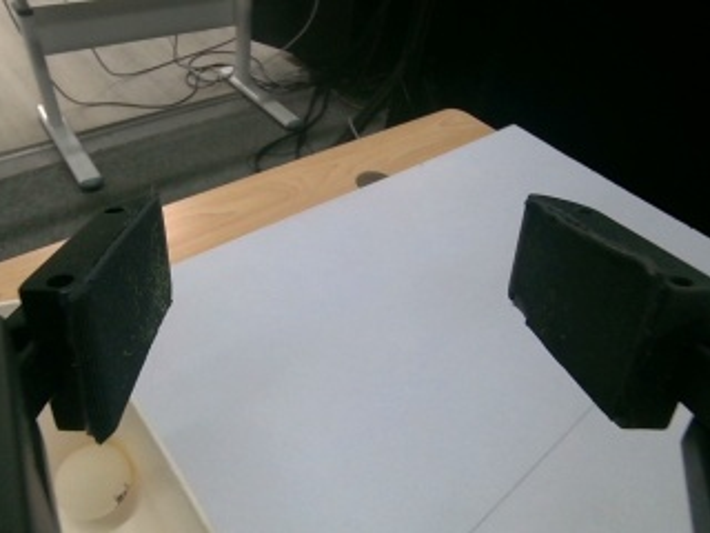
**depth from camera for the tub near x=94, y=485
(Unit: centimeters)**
27 cm, roughly.

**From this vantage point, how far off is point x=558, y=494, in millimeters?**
334 mm from the camera.

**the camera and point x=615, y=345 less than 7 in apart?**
yes

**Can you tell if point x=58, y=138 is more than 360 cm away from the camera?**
no

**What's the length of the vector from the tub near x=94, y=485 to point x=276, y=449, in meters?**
Around 0.11 m, point to point.

